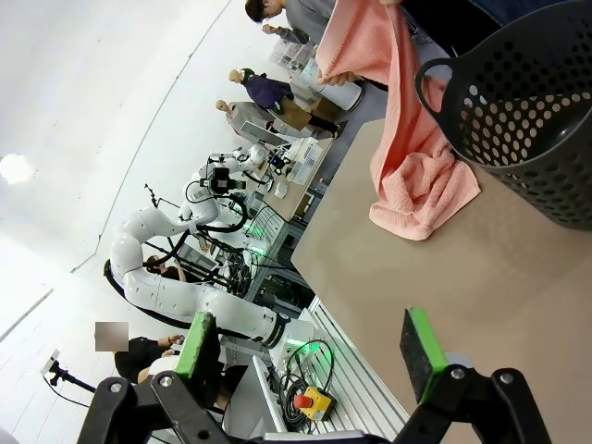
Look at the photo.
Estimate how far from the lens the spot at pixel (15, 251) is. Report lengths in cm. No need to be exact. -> 329 cm.
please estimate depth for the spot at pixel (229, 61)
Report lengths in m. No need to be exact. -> 3.88 m.
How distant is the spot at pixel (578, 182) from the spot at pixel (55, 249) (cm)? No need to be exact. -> 528 cm.
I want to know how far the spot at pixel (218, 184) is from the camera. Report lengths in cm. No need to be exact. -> 116 cm.
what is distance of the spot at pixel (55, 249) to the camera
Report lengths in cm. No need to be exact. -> 393 cm.
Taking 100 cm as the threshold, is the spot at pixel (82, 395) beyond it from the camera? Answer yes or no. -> Yes.
